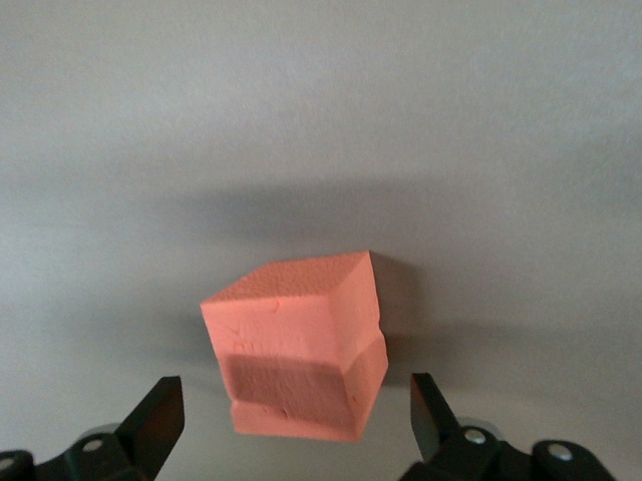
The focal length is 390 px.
**Lining up with the orange block located at (x=301, y=346) — what's the left/right and up/down move for the gripper in cm? Reply in plain English.**
The alignment correction needed for the orange block located at (x=301, y=346) in the end effector's frame is 0.3 cm right and 2.5 cm up.

**Can you tell how far the orange block located at (x=301, y=346) is from the camera in cm? Reply in plain English.**
The orange block located at (x=301, y=346) sits 14.0 cm from the camera.

